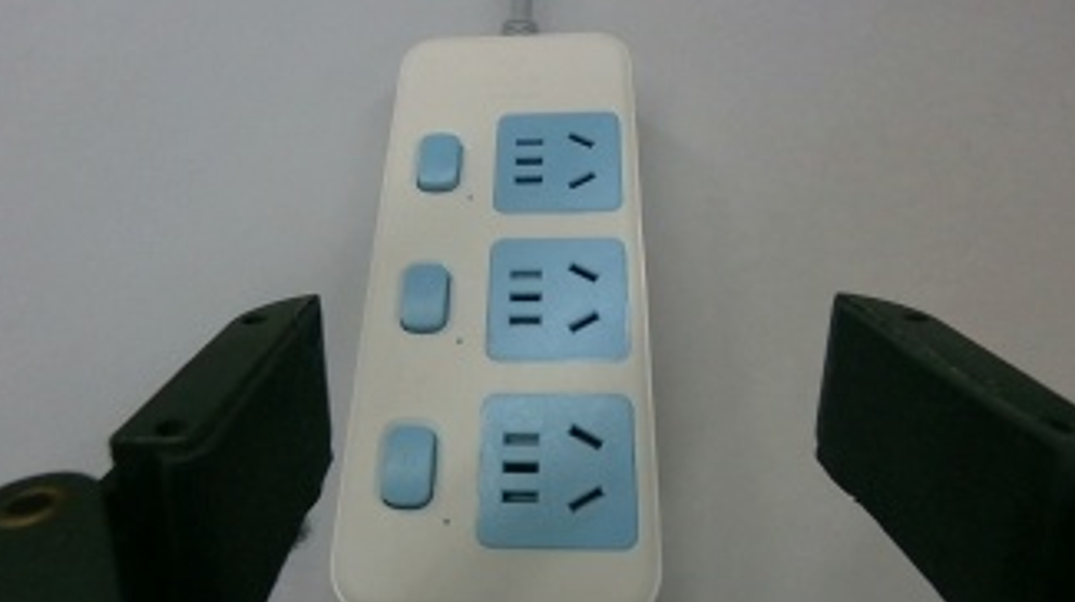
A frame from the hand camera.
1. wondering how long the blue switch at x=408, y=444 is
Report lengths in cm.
1.9 centimetres.
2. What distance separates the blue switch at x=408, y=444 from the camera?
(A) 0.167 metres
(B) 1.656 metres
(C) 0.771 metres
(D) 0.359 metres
A
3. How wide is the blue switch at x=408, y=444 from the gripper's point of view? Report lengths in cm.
1.2 centimetres.
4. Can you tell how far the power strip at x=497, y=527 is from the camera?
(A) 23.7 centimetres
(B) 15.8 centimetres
B
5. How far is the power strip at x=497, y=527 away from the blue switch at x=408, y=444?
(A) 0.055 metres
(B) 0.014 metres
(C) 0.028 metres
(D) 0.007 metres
C
